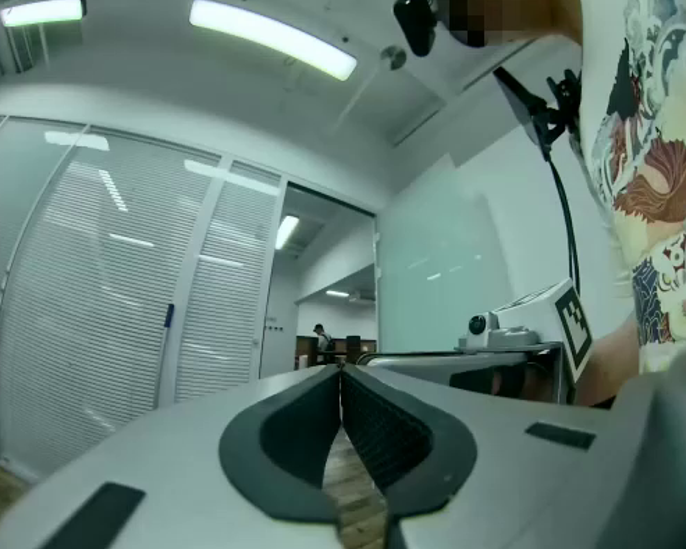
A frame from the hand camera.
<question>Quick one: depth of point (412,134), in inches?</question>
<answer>93.3 in</answer>
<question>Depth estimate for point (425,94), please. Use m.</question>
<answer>1.999 m</answer>
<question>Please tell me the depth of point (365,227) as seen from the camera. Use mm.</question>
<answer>3073 mm</answer>
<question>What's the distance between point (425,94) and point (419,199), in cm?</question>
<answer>172.8 cm</answer>
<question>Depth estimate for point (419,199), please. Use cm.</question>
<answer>155.1 cm</answer>
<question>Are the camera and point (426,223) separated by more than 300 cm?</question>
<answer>no</answer>
